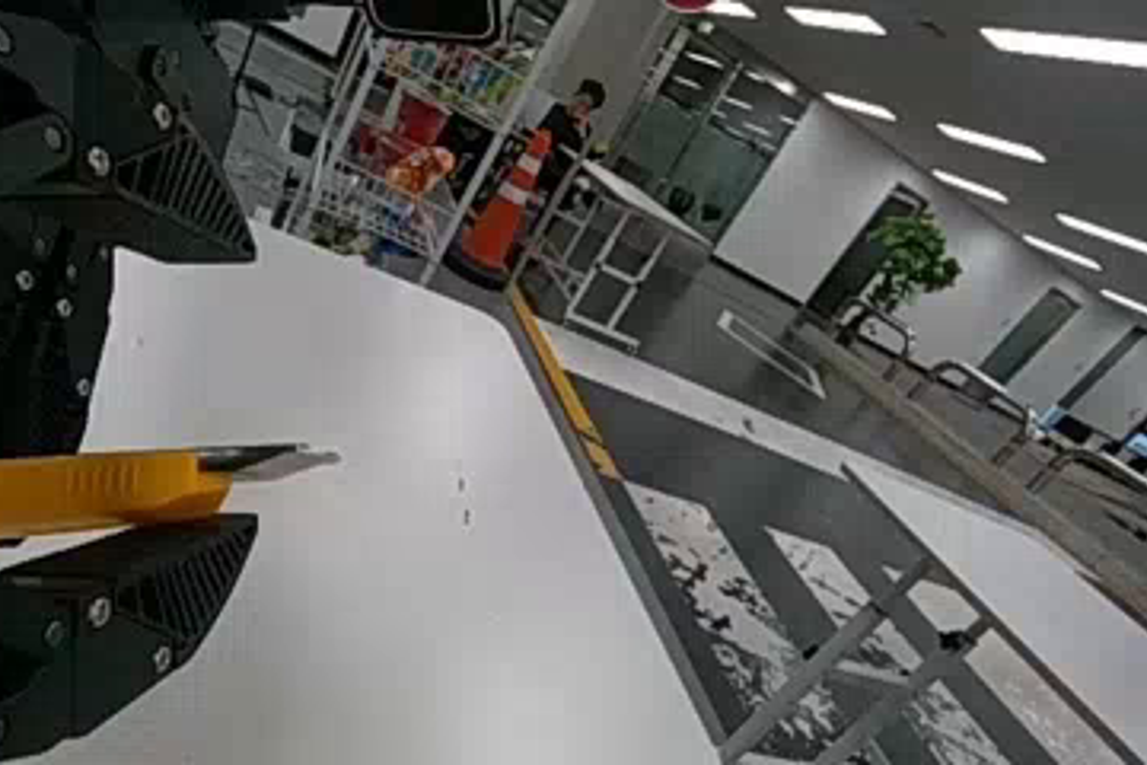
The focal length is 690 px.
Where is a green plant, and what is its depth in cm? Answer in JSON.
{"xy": [919, 272], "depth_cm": 599.2}
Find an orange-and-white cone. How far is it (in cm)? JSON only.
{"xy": [476, 262], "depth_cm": 346.7}
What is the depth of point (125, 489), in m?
0.154
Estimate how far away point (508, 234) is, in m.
3.426
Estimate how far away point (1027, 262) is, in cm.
586.1
